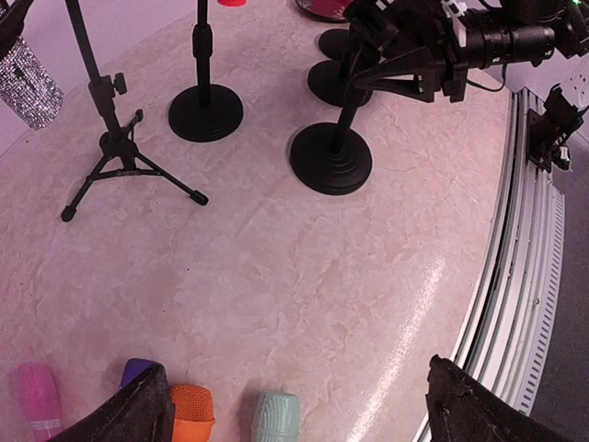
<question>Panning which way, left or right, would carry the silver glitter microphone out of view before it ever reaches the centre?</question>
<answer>Right.</answer>
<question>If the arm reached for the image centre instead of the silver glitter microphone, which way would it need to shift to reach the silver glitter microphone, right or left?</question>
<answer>Left.</answer>
